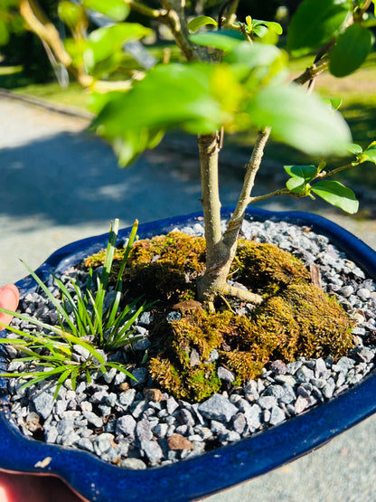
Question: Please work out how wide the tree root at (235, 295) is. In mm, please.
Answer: 6 mm.

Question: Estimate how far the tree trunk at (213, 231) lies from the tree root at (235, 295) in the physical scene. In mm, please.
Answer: 37 mm.

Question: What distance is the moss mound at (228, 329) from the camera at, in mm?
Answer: 319 mm.

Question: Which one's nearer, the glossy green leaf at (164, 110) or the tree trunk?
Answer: The glossy green leaf.

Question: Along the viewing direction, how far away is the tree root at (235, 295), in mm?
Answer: 334 mm.

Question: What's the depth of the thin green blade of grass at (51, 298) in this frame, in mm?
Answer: 332 mm.

